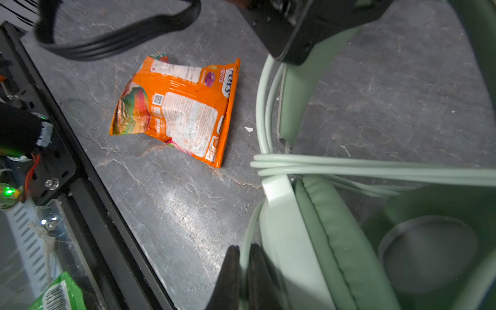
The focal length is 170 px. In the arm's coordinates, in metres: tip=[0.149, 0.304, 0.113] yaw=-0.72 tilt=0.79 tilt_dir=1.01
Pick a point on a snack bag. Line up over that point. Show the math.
Snack bag: at (176, 100)
Where the gripper would land: (255, 233)
Error right in the picture ≈ -0.081 m
Error up in the picture ≈ 0.134 m
Picture right, in the arm's axes = (cos(yaw), sin(yaw)) = (cos(-0.72), sin(-0.72)) = (0.752, -0.659)
Picture up, in the arm's axes = (-sin(yaw), cos(yaw)) = (0.659, 0.752)
Move = error right × picture right + error up × picture up = -0.081 × (0.752, -0.659) + 0.134 × (0.659, 0.752) = (0.027, 0.154) m
Target = tip + move = (0.149, 0.304) + (0.027, 0.154) = (0.176, 0.458) m
Distance to move = √(0.027² + 0.154²) = 0.156 m
Already lined up (within 0.02 m)? 0.156 ≥ 0.02, so no
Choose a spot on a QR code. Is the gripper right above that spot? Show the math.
QR code: at (159, 97)
Where the gripper would land: (255, 233)
Error right in the picture ≈ -0.101 m
Error up in the picture ≈ 0.138 m
Picture right, in the arm's axes = (cos(yaw), sin(yaw)) = (cos(-0.72), sin(-0.72)) = (0.752, -0.659)
Picture up, in the arm's axes = (-sin(yaw), cos(yaw)) = (0.659, 0.752)
Move = error right × picture right + error up × picture up = -0.101 × (0.752, -0.659) + 0.138 × (0.659, 0.752) = (0.015, 0.170) m
Target = tip + move = (0.149, 0.304) + (0.015, 0.170) = (0.164, 0.474) m
Distance to move = √(0.015² + 0.170²) = 0.171 m
Lined up (within 0.02 m)? 0.171 ≥ 0.02, so no
